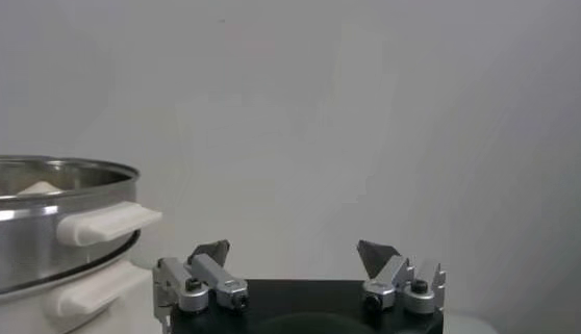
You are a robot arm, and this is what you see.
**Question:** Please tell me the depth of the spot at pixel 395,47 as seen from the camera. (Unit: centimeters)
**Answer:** I'd say 54.7 cm.

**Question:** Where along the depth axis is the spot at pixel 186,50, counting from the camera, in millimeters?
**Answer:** 602 mm or so.

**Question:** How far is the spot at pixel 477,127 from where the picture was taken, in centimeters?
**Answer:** 53.9 cm.

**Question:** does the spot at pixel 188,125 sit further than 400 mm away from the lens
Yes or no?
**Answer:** yes

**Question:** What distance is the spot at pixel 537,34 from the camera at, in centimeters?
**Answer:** I'd say 51.6 cm.

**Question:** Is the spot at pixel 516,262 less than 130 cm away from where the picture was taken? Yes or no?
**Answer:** yes

